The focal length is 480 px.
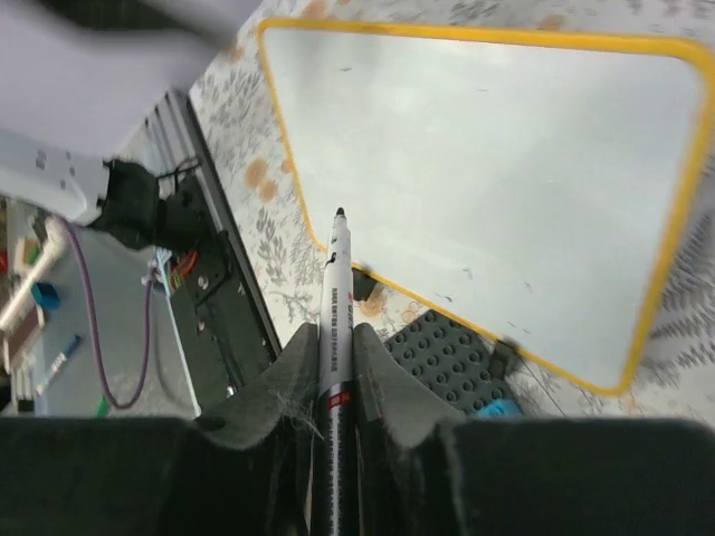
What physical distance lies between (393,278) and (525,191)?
0.172m

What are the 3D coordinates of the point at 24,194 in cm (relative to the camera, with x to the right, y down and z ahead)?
(-32.9, -7.2, 46.0)

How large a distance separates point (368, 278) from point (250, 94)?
0.357m

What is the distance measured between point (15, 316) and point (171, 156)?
0.500 metres

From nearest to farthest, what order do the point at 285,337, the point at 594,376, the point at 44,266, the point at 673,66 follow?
the point at 673,66
the point at 594,376
the point at 285,337
the point at 44,266

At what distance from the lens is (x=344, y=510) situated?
0.307 ft

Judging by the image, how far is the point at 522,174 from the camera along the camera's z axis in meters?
0.268

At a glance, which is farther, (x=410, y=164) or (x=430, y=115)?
(x=410, y=164)

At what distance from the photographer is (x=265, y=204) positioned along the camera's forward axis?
0.579 metres

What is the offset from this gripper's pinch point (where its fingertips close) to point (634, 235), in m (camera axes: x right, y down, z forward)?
(0.140, -0.036, 0.088)

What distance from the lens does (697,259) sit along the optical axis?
1.049 feet

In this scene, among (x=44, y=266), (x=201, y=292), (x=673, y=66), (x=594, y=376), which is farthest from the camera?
(x=44, y=266)

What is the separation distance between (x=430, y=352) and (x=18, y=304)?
872 millimetres

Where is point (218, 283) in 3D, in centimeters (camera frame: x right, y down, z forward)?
(-17.0, 1.8, 58.3)

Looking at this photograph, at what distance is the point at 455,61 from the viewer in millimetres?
258

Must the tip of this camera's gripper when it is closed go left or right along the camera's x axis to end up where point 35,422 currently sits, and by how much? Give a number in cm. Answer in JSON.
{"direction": "left", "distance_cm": 1.6}

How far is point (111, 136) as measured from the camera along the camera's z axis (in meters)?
0.819

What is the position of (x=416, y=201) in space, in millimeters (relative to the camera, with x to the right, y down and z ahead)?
(42, -48, 351)

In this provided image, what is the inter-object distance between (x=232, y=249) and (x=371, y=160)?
0.293m

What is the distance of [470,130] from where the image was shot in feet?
0.913

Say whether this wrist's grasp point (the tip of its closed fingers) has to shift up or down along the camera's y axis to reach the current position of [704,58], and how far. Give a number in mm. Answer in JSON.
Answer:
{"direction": "up", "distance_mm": 97}

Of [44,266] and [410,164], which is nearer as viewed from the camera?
[410,164]

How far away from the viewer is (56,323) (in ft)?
2.683

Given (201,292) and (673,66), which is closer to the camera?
(673,66)

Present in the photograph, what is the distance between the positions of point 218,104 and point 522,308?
0.554 meters

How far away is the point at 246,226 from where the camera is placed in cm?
58.9

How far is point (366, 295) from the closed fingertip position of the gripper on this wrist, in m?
0.303
